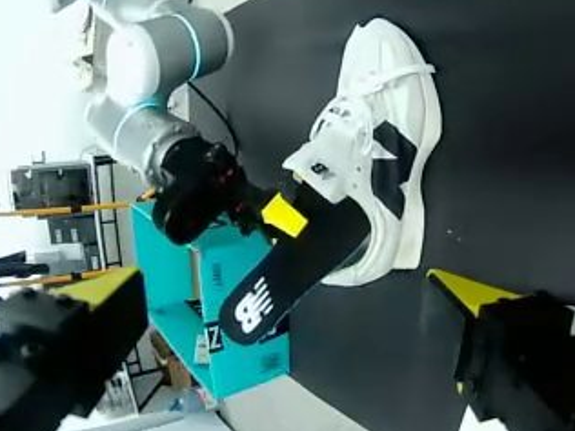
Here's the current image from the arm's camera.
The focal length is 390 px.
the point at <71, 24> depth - 99.4 in
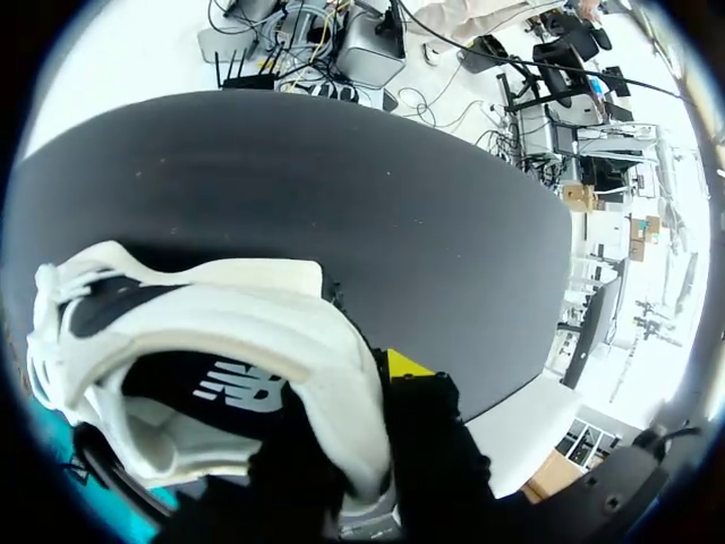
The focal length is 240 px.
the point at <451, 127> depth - 43.2 in
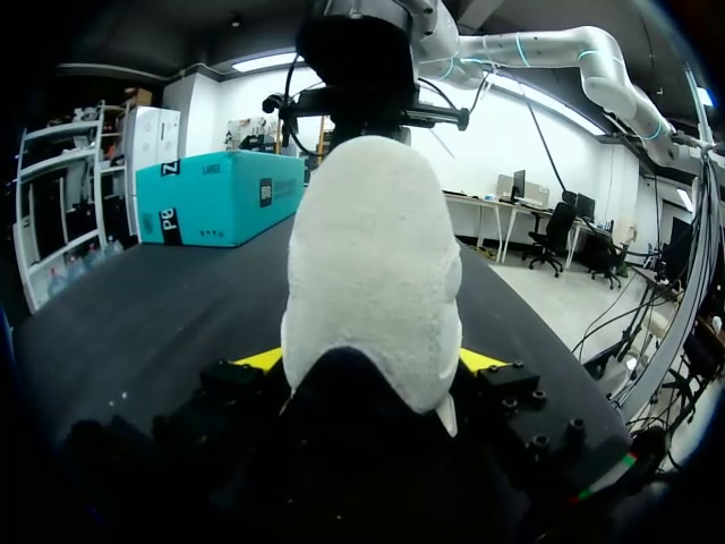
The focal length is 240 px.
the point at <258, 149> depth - 94.3 in
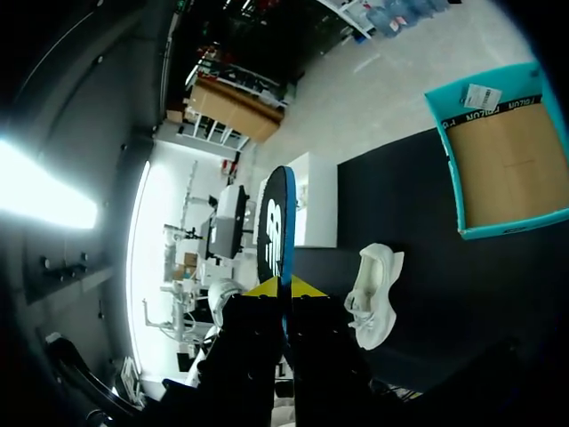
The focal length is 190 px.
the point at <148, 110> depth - 123.2 in
